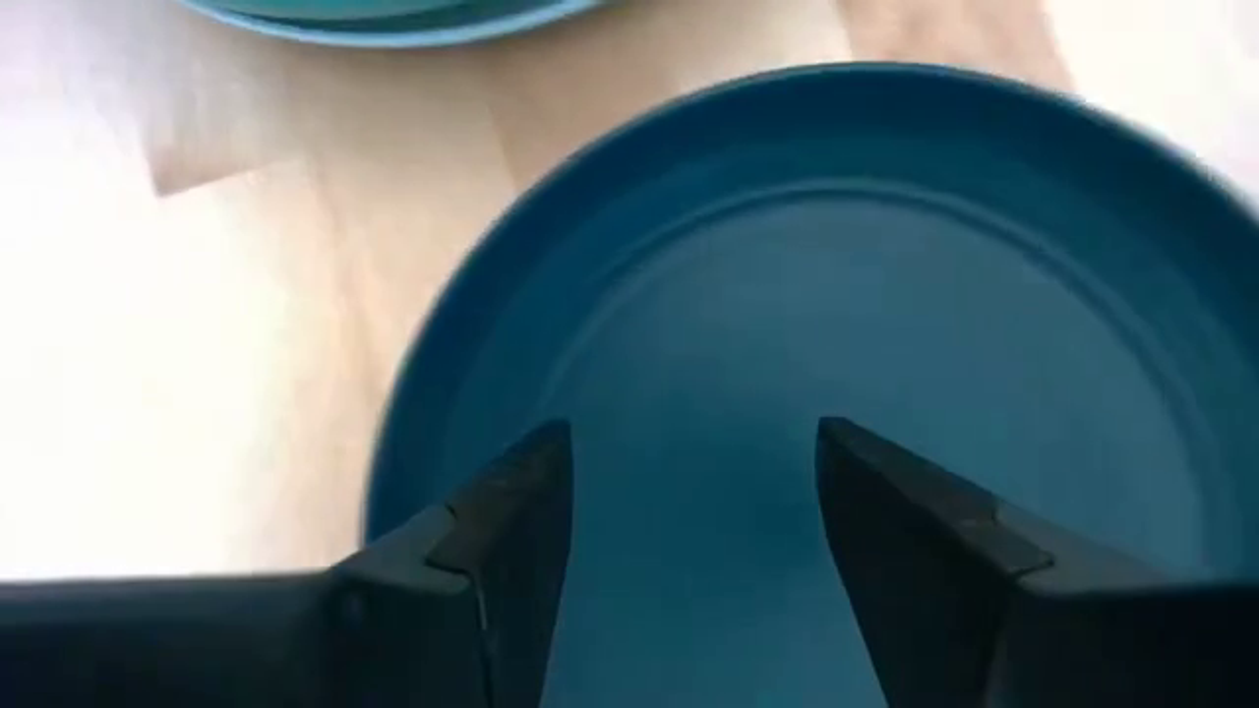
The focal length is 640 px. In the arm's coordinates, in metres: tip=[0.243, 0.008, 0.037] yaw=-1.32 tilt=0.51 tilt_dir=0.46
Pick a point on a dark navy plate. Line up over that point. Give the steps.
Dark navy plate: at (827, 374)
Going straight down, the gripper lands at: (694, 458)
Gap right in the image ≈ 0.029 m
Gap up in the image ≈ 0.018 m
Image right, in the arm's axes = (cos(yaw), sin(yaw)) = (cos(-1.32), sin(-1.32)) = (0.248, -0.969)
Image up, in the arm's axes = (-sin(yaw), cos(yaw)) = (0.969, 0.248)
Move = gap right × image right + gap up × image up = 0.029 × (0.248, -0.969) + 0.018 × (0.969, 0.248) = (0.025, -0.024) m
New position = tip + move = (0.243, 0.008) + (0.025, -0.024) = (0.268, -0.016) m
Distance to move = √(0.025² + (-0.024)²) = 0.035 m
Lined up before moving (within 0.02 m)? 0.035 ≥ 0.02, so no
